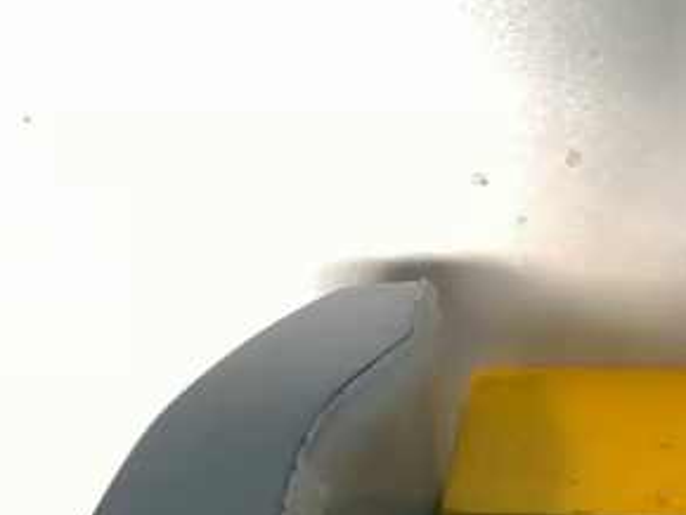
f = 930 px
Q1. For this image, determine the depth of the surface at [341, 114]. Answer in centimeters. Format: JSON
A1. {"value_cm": 14.1}

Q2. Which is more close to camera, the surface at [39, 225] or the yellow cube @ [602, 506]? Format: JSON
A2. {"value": "yellow cube @ [602, 506]"}

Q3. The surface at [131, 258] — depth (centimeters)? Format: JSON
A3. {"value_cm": 15.8}

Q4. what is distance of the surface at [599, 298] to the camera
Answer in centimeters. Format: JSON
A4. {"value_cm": 14.2}

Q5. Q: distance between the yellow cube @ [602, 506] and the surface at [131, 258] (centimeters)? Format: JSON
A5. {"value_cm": 8.8}

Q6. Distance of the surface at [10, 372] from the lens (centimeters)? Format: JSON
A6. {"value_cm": 17.3}

